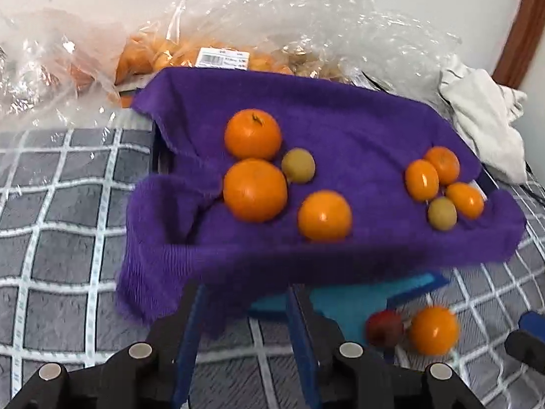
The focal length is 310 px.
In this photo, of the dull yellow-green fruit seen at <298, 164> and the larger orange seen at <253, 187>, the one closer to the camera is the larger orange.
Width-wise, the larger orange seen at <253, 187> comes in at 4 centimetres.
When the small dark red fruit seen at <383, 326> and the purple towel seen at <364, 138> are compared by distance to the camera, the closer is the small dark red fruit.
